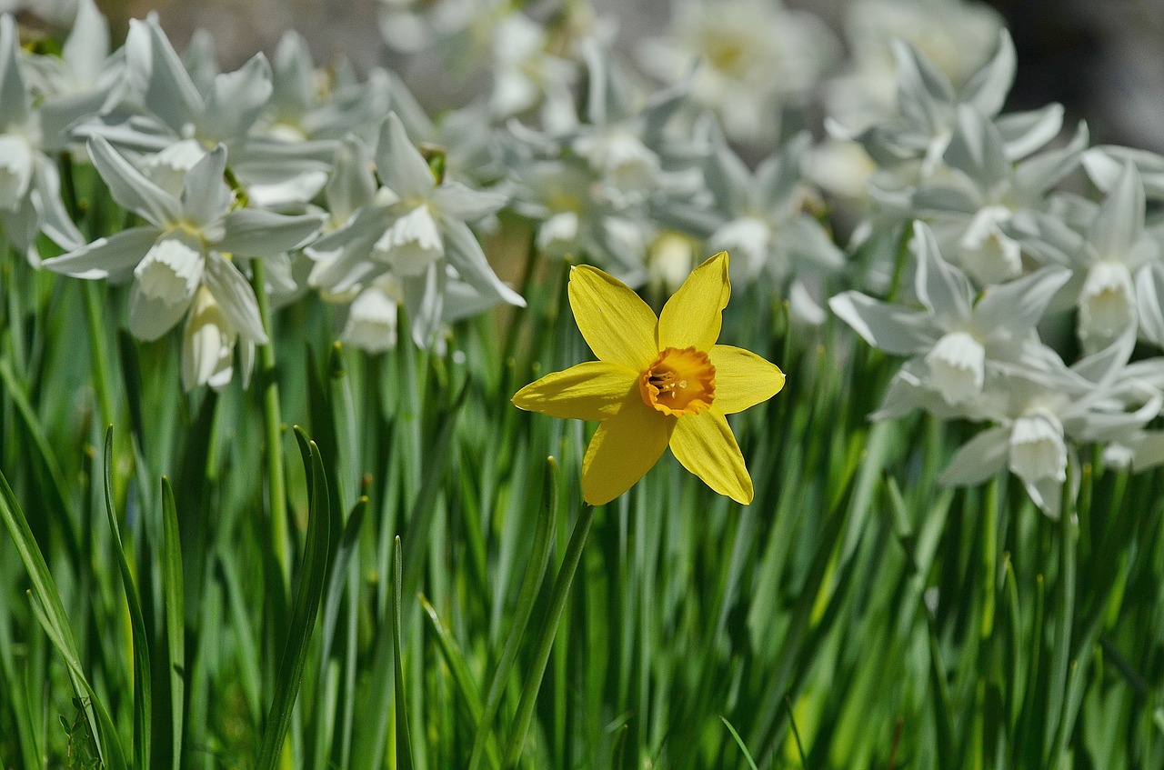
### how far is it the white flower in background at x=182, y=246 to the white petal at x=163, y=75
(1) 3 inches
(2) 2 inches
1

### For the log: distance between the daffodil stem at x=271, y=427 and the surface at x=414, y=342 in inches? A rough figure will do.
2 inches

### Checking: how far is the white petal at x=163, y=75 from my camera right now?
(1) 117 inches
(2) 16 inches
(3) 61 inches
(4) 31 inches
2

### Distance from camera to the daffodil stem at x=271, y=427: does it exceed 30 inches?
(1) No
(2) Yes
1

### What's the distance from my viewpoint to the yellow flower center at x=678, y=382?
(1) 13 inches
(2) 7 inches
1

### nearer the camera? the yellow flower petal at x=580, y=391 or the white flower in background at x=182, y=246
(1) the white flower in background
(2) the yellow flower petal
2

